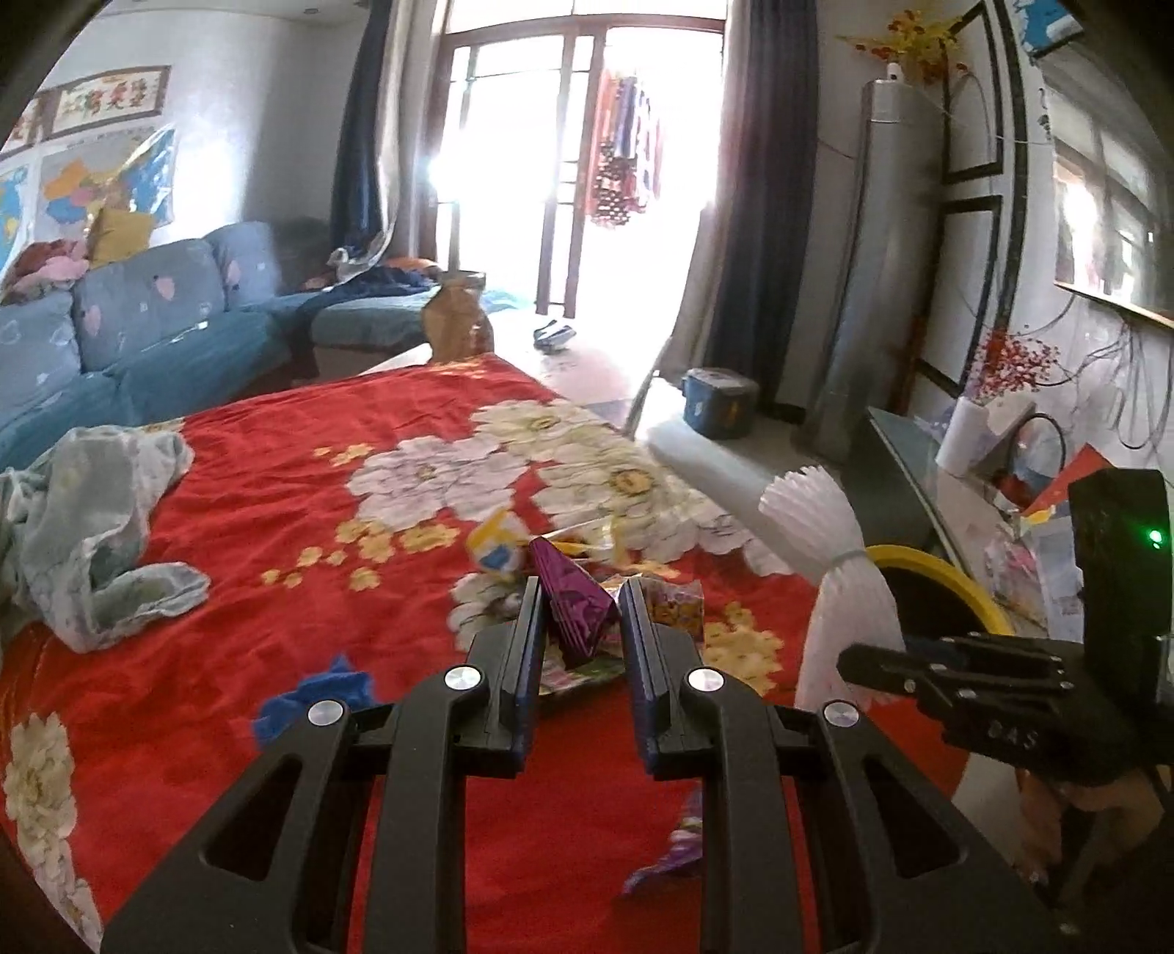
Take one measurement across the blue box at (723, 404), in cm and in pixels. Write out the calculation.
Real size ≈ 32.3 cm
Edges: (684, 404), (756, 404)
Apparent size = 756 - 684 = 72 px
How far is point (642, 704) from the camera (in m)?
0.073
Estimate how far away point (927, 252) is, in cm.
131.3
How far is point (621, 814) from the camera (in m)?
0.168
